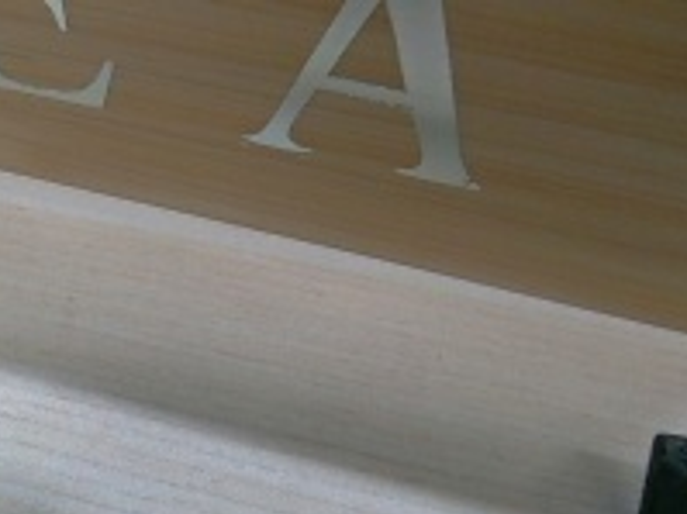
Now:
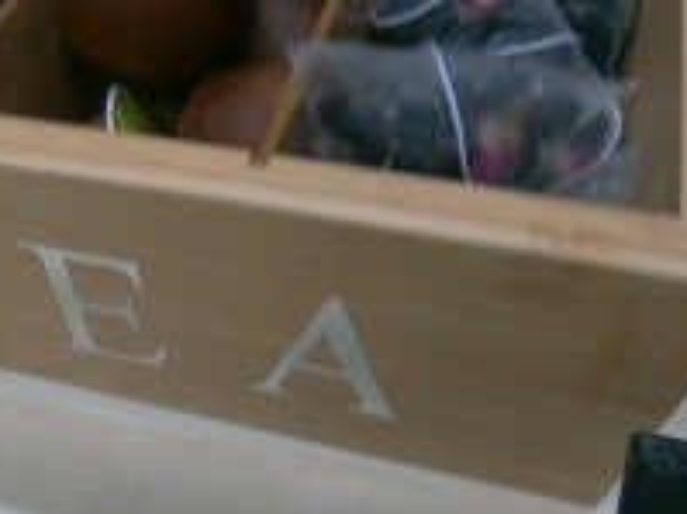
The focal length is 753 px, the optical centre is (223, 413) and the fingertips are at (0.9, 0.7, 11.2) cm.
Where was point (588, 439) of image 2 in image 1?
out of view
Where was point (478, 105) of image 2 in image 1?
out of view
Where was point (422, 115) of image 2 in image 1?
out of view
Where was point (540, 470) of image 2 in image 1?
[680, 282]
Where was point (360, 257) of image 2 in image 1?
out of view
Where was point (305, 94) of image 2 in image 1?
out of view
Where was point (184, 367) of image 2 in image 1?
[139, 105]
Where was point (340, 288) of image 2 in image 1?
out of view
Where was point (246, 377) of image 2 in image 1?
[237, 120]
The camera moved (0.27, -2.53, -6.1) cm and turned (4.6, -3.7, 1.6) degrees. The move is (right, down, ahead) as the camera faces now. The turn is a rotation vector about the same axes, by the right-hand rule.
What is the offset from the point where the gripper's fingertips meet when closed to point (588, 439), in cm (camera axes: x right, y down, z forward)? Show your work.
Match in image 1: out of view, so can't triangulate
Estimated depth ~ 15.1 cm
Right of the camera = (x - centre x) * depth / focal length = (588 - 223) * 15.1 / 753 = 7.3 cm
Down from the camera = (y - centre y) * depth / focal length = (439 - 413) * 15.1 / 753 = 0.5 cm
Offset = (right, down, depth) - fingertips = (7.3, 0.5, 15.1) - (0.9, 0.7, 11.2) = (6.4, -0.2, 3.9) cm
Between the fingers? no
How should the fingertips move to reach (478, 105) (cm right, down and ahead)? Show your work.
Match in image 1: out of view, so can't triangulate
Estimated depth ~ 14.7 cm
Right of the camera = (x - centre x) * depth / focal length = (478 - 223) * 14.7 / 753 = 5.0 cm
Down from the camera = (y - centre y) * depth / focal length = (105 - 413) * 14.7 / 753 = -6.0 cm
Offset = (right, down, depth) - fingertips = (5.0, -6.0, 14.7) - (0.9, 0.7, 11.2) = (4.1, -6.7, 3.5) cm
Between the fingers? no
